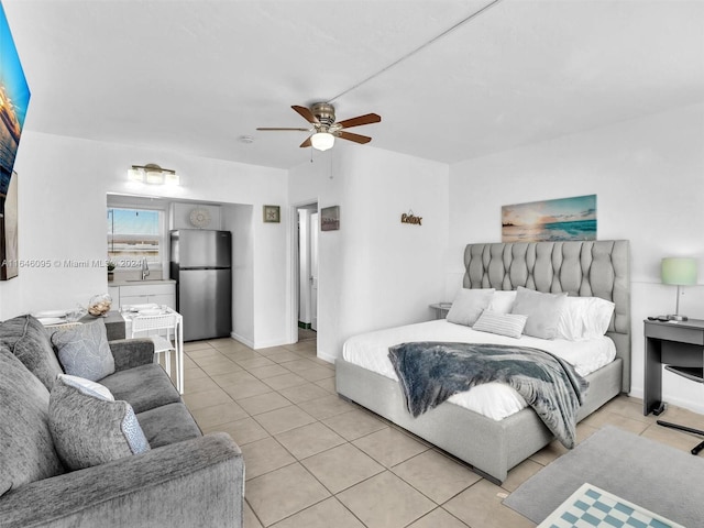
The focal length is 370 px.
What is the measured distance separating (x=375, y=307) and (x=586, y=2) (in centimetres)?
333

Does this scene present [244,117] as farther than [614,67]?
Yes

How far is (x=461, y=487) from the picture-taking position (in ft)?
7.19

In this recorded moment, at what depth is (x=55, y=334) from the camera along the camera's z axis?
2490mm

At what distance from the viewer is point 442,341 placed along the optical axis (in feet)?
10.7

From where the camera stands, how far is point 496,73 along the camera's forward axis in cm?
261

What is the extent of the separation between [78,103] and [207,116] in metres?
1.00

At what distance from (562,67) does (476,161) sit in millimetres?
2308

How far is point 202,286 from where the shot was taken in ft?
19.1

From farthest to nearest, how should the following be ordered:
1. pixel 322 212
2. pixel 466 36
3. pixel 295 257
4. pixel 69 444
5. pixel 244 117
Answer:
pixel 295 257 → pixel 322 212 → pixel 244 117 → pixel 466 36 → pixel 69 444

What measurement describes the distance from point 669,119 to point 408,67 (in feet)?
8.24

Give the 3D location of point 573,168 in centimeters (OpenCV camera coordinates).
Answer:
(230, -99, 388)

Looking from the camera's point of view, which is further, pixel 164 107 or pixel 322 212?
pixel 322 212

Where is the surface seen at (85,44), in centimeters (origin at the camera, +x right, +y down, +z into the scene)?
(-160, -132, 225)

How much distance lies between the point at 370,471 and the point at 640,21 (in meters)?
3.02

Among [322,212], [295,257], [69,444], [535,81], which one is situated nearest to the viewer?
[69,444]

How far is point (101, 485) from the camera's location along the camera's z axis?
1152 millimetres

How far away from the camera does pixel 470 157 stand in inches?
191

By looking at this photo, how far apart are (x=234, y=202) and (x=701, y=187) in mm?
4933

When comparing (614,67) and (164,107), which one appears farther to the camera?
(164,107)

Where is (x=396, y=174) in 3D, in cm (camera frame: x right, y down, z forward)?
(55, -111, 464)

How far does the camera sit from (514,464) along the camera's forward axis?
90.2 inches

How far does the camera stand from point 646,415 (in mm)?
3121
